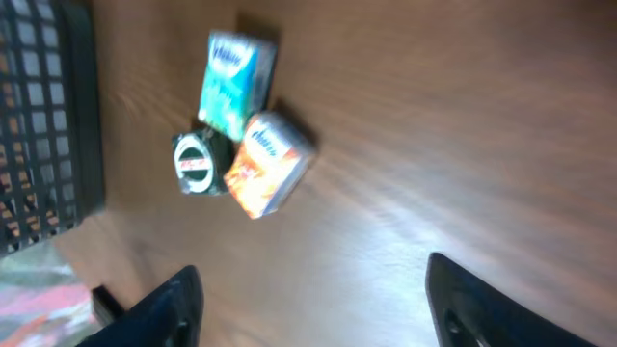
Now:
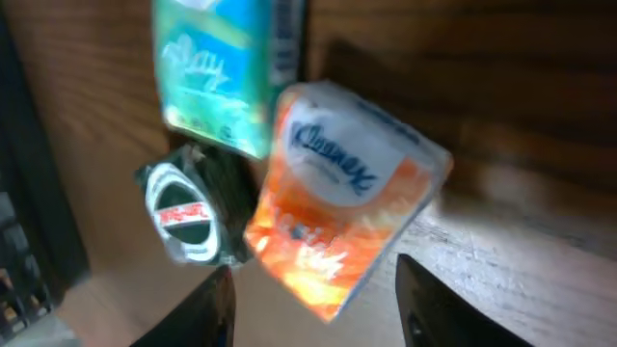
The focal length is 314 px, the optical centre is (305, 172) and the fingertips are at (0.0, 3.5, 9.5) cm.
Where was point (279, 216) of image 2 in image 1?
[240, 166]
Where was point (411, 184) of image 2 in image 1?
[291, 158]
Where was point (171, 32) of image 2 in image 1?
[211, 82]
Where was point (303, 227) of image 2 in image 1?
[249, 171]
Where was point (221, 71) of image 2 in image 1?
[230, 103]
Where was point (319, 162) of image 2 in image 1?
[259, 146]
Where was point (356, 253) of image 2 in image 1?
[269, 184]
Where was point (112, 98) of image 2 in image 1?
[160, 92]
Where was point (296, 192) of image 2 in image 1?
[249, 156]
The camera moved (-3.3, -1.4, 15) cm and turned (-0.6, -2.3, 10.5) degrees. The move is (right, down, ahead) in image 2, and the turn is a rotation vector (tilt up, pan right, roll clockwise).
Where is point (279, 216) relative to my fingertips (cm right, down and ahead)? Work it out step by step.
Match in image 1: (240, 166)
Lens distortion: small
Corrected for the turn = (240, 166) rotated by (0.6, 2.3, -10.5) degrees = (253, 173)
Shift in y = 173 - 216 = -43 px
Pixels from centre = 173 - 172 = 1 px
Depth = (focal length × move down - pixels from centre × move ahead) / shift = (314 × (-1.4) - 1 × 15) / (-43) = (-439.6 - 15) / (-43) = -454.6 / (-43) = 10.6 cm
Right of the camera = (x - centre x) × depth / focal length = (279 - 305) × 10.6 / 314 = -0.9 cm
Down from the camera = (y - centre y) × depth / focal length = (216 - 172) × 10.6 / 314 = 1.5 cm
From the fingertips = (right, down, depth) - fingertips = (-0.9, 1.5, 10.6) - (0.0, 3.5, 9.5) = (-0.9, -2.0, 1.1) cm
Between the fingers? no
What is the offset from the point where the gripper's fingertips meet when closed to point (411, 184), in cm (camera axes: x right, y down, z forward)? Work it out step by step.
Match in image 1: (291, 158)
Lens distortion: small
Corrected for the turn = (291, 158) rotated by (0.6, 2.3, -10.5) degrees = (301, 156)
Shift in x = 301 - 411 = -110 px
Pixels from centre = 301 - 305 = -4 px
Depth = (focal length × move right - pixels from centre × move ahead) / shift = (314 × (-3.3) - (-4) × 15) / (-110) = (-1036.2 - (-60)) / (-110) = -976.2 / (-110) = 8.9 cm
Right of the camera = (x - centre x) × depth / focal length = (411 - 305) × 8.9 / 314 = 3.0 cm
Down from the camera = (y - centre y) × depth / focal length = (184 - 172) × 8.9 / 314 = 0.3 cm
From the fingertips = (right, down, depth) - fingertips = (3.0, 0.3, 8.9) - (0.0, 3.5, 9.5) = (3.0, -3.2, -0.6) cm
Between the fingers? no
